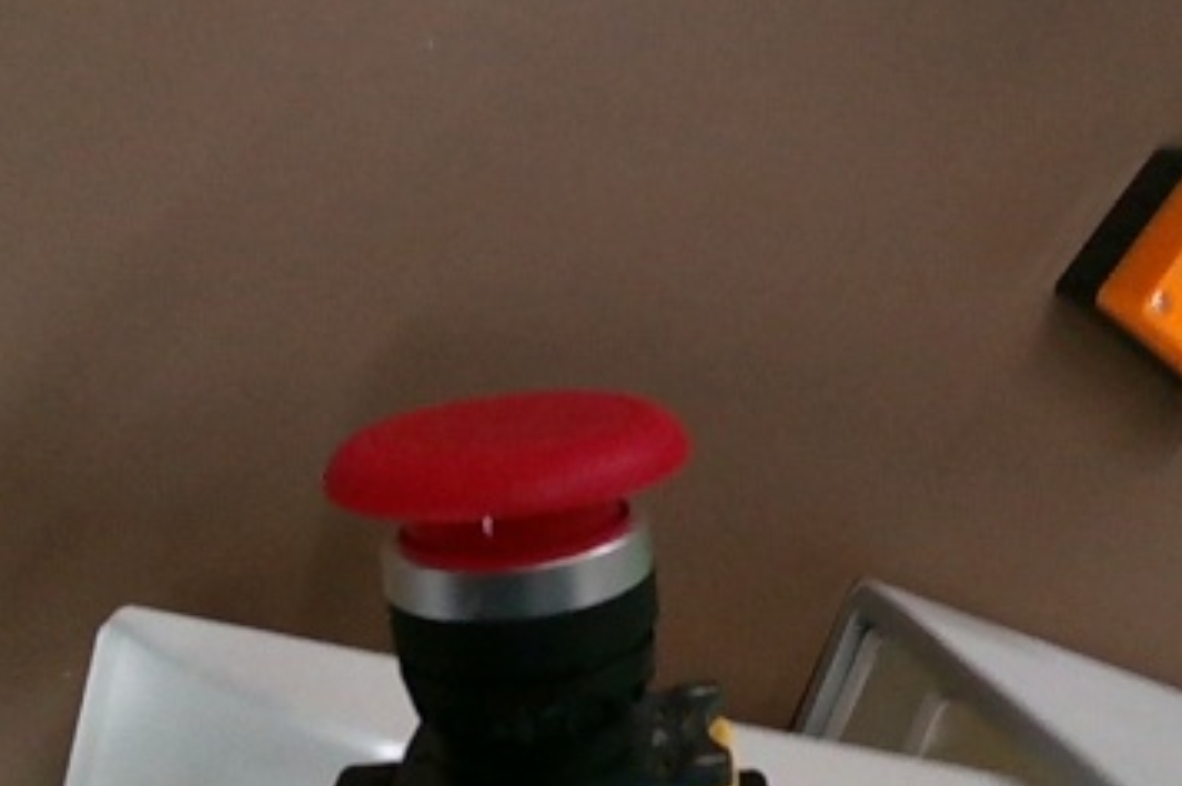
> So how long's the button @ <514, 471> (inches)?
around 1.5 in
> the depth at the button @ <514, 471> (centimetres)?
around 13.8 cm
